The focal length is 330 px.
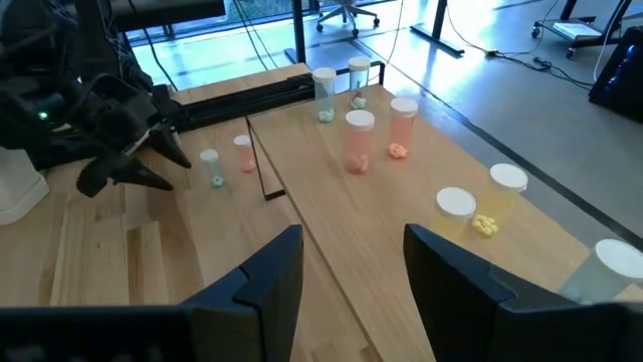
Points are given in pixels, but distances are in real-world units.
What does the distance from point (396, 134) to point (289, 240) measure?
0.872ft

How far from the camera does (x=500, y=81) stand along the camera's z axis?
2.602 metres

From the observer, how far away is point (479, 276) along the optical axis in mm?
68

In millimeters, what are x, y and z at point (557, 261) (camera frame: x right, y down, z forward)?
(183, 64, 257)

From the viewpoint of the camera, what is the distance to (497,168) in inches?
9.67

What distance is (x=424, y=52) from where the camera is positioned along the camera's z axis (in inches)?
119.44

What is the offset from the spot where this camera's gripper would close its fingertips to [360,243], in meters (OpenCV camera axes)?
(0.016, 0.034, 0.165)

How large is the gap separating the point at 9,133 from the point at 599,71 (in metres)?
3.484

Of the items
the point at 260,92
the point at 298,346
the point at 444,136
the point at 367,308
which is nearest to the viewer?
the point at 367,308

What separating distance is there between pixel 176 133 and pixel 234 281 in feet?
2.144

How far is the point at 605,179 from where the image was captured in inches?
70.06

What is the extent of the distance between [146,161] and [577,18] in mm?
4058

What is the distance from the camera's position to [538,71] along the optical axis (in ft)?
8.930

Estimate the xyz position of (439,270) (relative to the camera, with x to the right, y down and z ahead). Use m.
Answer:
(0.027, 0.022, 0.079)

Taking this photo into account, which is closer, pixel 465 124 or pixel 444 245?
pixel 444 245

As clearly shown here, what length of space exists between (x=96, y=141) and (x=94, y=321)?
1.643ft

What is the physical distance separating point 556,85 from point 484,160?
4.094ft

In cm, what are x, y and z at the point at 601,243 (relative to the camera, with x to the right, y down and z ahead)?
(16.4, 3.8, 19.3)

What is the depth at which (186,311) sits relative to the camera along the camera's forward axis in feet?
0.117

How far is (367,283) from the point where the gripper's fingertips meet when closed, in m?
0.152

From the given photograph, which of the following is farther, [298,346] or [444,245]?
[298,346]

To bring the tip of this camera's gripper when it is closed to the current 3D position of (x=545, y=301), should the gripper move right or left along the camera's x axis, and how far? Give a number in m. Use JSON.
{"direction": "right", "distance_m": 0.029}

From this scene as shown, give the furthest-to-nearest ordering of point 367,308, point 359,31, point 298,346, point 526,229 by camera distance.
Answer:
point 359,31 → point 298,346 → point 526,229 → point 367,308

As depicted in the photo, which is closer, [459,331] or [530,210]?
[459,331]

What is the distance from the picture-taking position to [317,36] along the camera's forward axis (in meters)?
3.378

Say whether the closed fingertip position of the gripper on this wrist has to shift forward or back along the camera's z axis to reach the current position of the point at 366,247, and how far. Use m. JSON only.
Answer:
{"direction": "forward", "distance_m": 0.162}

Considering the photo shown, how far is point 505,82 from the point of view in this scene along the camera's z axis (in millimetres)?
2586
